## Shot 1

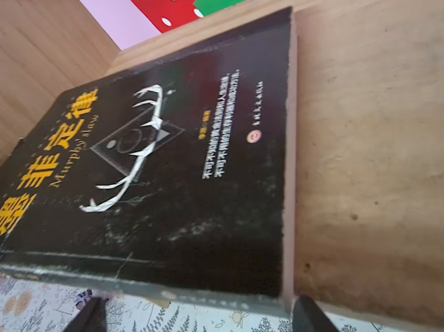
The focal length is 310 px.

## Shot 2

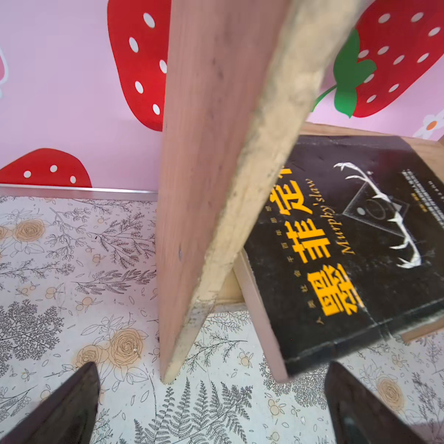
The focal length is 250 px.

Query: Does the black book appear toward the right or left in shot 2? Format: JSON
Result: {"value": "right"}
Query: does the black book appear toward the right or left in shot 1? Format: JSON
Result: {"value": "left"}
